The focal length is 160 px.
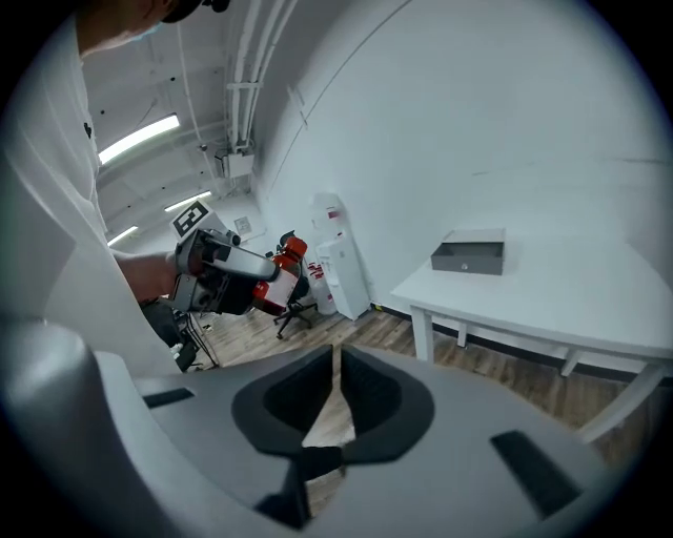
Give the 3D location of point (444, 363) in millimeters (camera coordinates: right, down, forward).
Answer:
(607, 544, 721)

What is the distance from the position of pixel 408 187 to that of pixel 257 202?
13.585 ft

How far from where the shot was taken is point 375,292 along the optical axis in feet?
4.382

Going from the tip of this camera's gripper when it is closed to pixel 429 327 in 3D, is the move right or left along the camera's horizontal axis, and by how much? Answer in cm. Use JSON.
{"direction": "right", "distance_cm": 25.4}

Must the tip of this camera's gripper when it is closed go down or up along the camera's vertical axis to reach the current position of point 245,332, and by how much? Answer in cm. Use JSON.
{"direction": "down", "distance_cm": 75.7}

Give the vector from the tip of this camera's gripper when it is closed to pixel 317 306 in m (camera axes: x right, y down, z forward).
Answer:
(-0.204, 0.359, 1.533)

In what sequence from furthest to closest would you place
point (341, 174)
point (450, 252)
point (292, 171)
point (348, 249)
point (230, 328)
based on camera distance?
point (230, 328), point (292, 171), point (348, 249), point (341, 174), point (450, 252)

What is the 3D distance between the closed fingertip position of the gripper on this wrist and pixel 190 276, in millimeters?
186

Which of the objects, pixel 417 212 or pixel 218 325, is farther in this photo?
pixel 218 325

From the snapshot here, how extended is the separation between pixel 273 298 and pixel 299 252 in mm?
66

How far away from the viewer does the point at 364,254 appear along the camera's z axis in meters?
1.258

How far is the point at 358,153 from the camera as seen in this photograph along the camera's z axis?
2.851 ft

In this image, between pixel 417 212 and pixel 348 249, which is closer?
pixel 417 212

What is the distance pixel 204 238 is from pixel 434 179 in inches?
33.27

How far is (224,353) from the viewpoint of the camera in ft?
4.705

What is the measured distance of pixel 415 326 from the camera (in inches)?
15.22

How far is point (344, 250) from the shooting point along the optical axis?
1242mm

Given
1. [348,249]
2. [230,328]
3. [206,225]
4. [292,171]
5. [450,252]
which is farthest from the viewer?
[230,328]

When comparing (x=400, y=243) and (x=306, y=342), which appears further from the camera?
(x=306, y=342)

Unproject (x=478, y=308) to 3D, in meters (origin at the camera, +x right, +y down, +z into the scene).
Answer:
(0.272, 0.079, 0.241)

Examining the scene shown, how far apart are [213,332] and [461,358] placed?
9.399 ft

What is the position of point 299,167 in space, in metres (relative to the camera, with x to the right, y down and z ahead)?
(-0.390, -1.027, 1.459)

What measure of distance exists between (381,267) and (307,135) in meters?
1.293

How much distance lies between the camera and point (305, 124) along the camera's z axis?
3.569 feet

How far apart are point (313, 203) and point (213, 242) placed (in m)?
1.075

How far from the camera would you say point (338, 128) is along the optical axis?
878 millimetres

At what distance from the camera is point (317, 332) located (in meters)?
1.374
